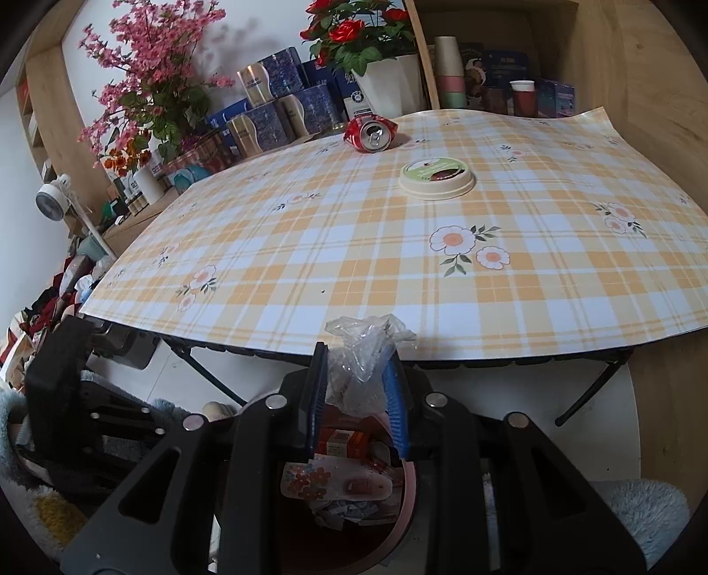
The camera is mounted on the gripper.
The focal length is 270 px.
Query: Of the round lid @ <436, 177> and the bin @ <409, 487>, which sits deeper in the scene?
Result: The round lid
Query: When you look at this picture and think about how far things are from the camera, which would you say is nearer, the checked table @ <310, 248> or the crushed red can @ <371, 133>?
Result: The checked table
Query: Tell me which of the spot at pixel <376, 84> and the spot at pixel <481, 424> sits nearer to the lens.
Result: The spot at pixel <481, 424>
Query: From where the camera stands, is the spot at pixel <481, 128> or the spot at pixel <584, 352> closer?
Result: The spot at pixel <584, 352>
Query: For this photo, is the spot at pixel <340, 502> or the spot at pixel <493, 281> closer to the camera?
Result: The spot at pixel <493, 281>
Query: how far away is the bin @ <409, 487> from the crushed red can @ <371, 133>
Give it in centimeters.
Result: Approx. 48.2 cm
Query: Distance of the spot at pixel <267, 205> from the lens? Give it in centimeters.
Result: Approx. 37.2 cm
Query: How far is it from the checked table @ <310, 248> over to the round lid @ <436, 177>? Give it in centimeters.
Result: Approx. 15.0 cm
